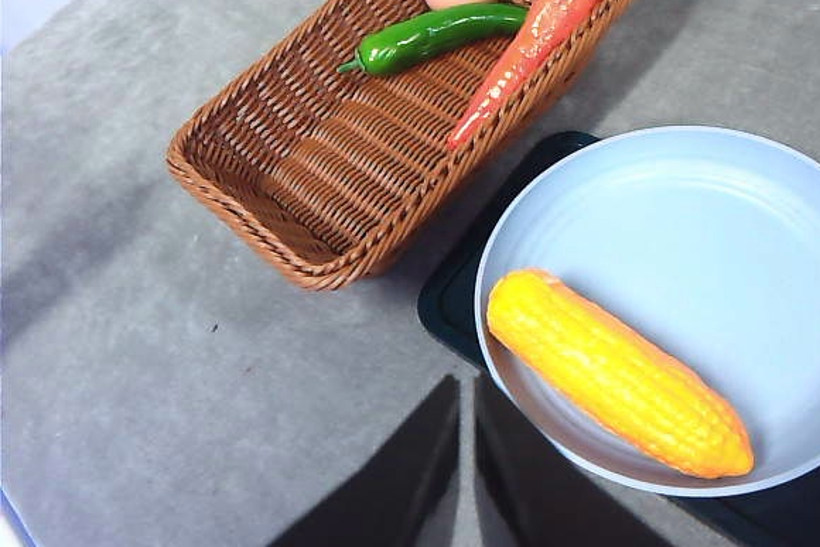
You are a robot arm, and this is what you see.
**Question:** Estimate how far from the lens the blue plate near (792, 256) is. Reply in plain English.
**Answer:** Approximately 32.7 cm.

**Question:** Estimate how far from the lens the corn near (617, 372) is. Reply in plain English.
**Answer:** Approximately 27.9 cm.

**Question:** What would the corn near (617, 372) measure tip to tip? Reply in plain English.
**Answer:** Approximately 13.5 cm.

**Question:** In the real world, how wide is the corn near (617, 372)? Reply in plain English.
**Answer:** About 4.4 cm, judging by the image.

